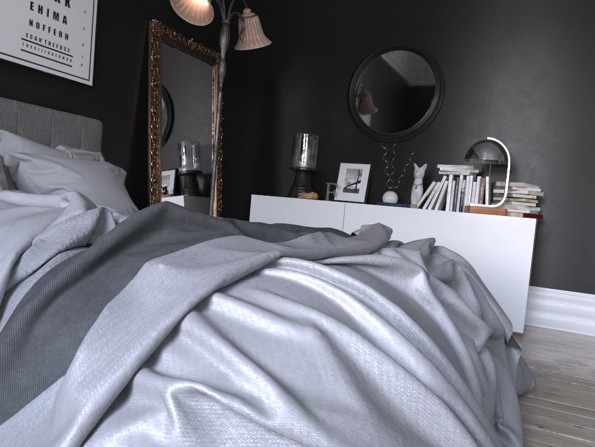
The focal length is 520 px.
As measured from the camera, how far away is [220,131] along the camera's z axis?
494 cm

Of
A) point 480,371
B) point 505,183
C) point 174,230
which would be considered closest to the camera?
point 174,230

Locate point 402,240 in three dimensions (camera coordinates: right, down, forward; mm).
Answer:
(842, 55, 4138)

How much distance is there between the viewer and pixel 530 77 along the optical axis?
4305 millimetres

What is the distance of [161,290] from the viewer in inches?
44.1

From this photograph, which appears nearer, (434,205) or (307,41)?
(434,205)

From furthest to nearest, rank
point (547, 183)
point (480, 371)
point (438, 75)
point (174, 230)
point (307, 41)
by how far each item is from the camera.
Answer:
point (307, 41) > point (438, 75) > point (547, 183) > point (480, 371) > point (174, 230)

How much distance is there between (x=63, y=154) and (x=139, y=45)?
138 cm

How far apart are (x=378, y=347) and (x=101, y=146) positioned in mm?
3242

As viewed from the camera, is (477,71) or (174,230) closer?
(174,230)

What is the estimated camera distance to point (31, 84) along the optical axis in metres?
3.25

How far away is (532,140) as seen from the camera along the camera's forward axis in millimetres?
4306

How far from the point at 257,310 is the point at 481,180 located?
11.5 feet

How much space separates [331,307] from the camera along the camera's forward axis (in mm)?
1180

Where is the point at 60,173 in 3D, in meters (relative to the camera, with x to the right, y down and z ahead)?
(-1.26, -0.32, 2.74)

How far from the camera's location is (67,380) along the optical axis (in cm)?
95

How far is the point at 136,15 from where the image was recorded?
3.98 metres

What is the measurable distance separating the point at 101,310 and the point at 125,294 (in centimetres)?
6

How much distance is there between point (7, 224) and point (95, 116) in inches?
93.1

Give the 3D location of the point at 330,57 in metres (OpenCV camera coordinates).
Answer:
(0.32, -1.73, 5.09)

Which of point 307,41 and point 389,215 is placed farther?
point 307,41

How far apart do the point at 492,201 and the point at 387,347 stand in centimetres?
367

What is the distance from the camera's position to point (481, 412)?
126cm
